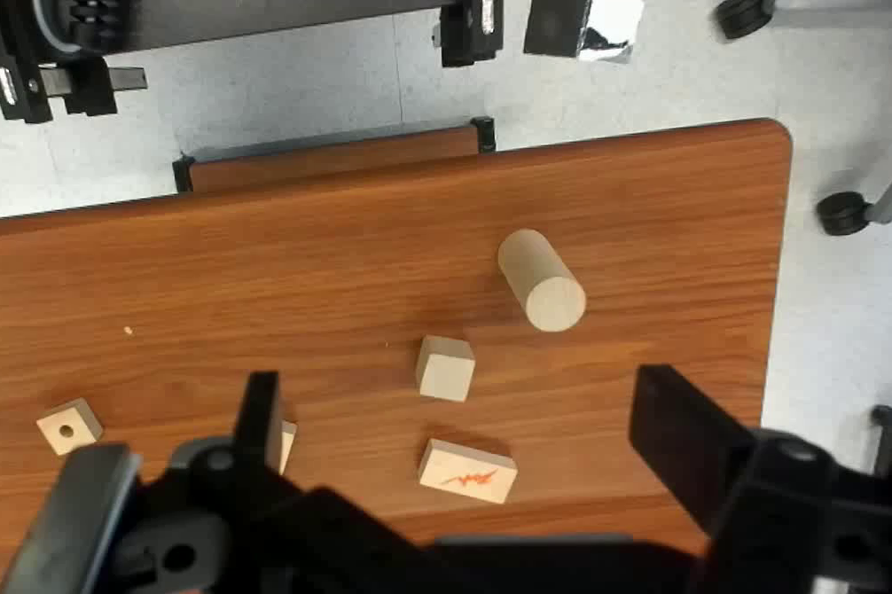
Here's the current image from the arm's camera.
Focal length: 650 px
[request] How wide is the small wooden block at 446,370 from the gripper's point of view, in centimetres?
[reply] ~3.5 centimetres
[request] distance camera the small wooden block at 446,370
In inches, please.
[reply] ~15.8 inches
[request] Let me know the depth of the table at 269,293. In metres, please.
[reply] ~0.408 metres
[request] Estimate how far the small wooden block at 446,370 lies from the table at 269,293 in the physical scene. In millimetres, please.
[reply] ~120 millimetres
